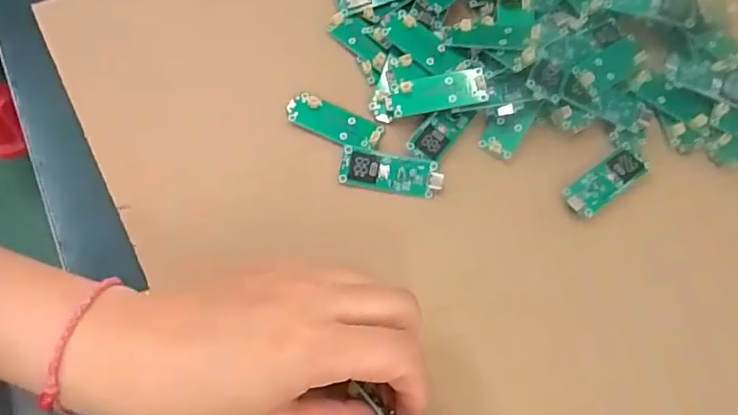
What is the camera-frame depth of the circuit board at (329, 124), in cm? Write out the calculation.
Opposite edges: (287, 103), (377, 143)
Real size across the line of sight: about 5.1 cm
Size in pixels = sqrt((377 - 287)^2 + (143 - 103)^2) = 98 px
Focal length: about 580 px
Depth = focal length * real size / size in pixels = 580 * 5.1 / 98 = 30.2 cm
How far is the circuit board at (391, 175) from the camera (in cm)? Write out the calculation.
Opposite edges: (340, 164), (443, 183)
Real size across the line of sight: about 5.2 cm
Size in pixels = sqrt((443 - 340)^2 + (183 - 164)^2) = 105 px
Depth = focal length * real size / size in pixels = 580 * 5.2 / 105 = 28.7 cm
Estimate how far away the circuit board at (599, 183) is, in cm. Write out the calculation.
Opposite edges: (570, 209), (638, 154)
Real size across the line of sight: about 4.4 cm
Size in pixels = sqrt((638 - 570)^2 + (209 - 154)^2) = 87 px
Depth = focal length * real size / size in pixels = 580 * 4.4 / 87 = 29.3 cm
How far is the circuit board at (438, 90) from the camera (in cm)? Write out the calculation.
Opposite edges: (387, 102), (486, 84)
Real size across the line of sight: about 5.1 cm
Size in pixels = sqrt((486 - 387)^2 + (102 - 84)^2) = 101 px
Depth = focal length * real size / size in pixels = 580 * 5.1 / 101 = 29.3 cm
